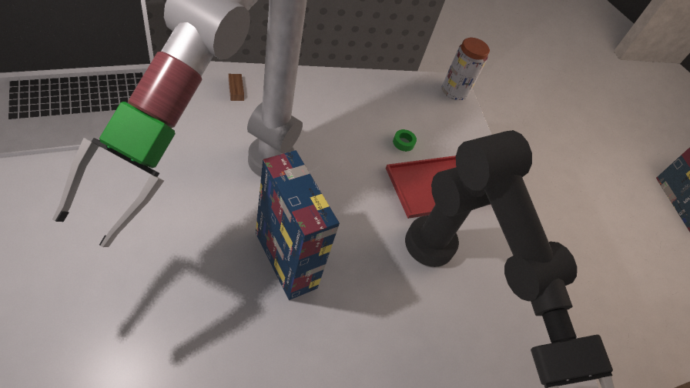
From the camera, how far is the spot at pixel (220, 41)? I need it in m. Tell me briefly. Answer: Roughly 0.654 m from the viewpoint.
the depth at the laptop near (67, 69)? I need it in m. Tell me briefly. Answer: Maybe 1.122 m.
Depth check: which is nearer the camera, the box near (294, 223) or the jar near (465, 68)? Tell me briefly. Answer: The box is the nearer one.
